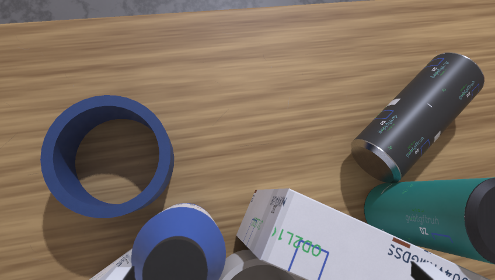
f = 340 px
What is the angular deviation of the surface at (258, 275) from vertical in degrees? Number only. 90
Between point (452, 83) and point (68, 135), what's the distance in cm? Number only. 33.0
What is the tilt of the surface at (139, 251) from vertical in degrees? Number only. 27
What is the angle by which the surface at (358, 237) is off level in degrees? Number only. 0
